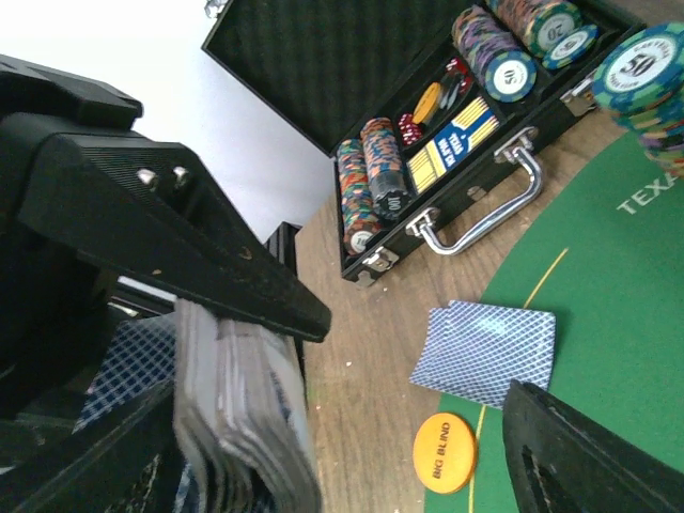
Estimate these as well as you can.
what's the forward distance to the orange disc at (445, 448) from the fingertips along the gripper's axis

Counting only the direction the gripper points, the orange disc at (445, 448) is ahead of the jaw tips by 0.121 m.

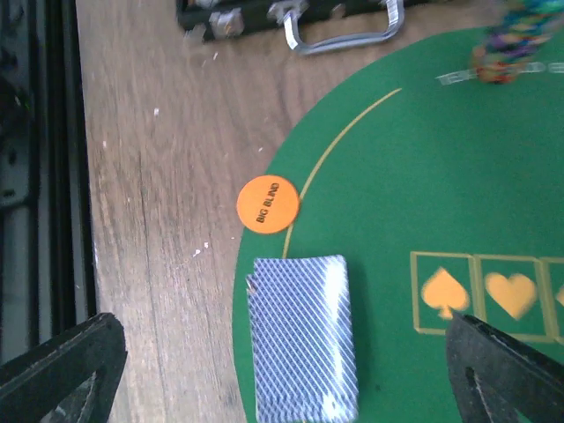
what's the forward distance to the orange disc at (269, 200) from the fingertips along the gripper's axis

Counting only the direction the gripper points, the orange disc at (269, 200) is ahead of the jaw tips by 0.179 m.

